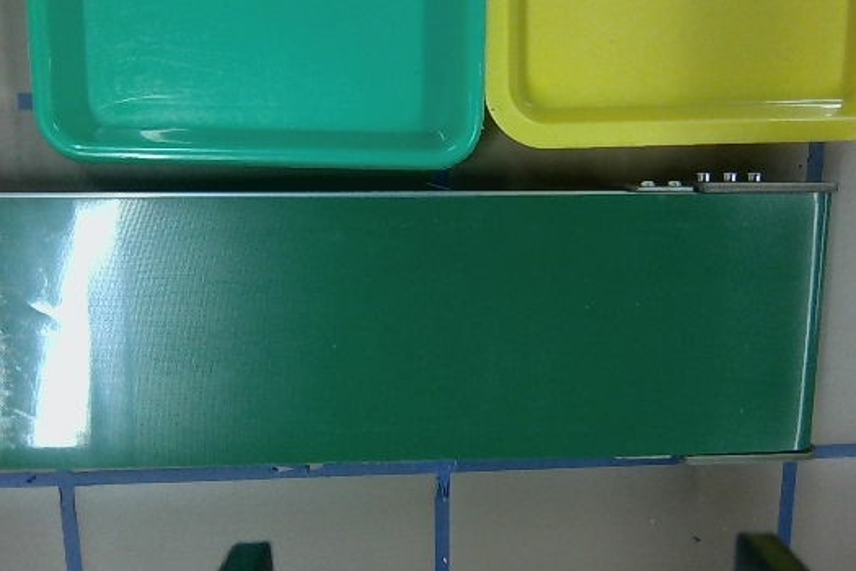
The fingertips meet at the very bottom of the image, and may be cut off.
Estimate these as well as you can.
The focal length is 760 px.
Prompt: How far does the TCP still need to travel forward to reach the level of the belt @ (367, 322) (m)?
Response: 0.25 metres or so.

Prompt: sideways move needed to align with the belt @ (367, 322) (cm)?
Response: My estimate is 5 centimetres to the left.

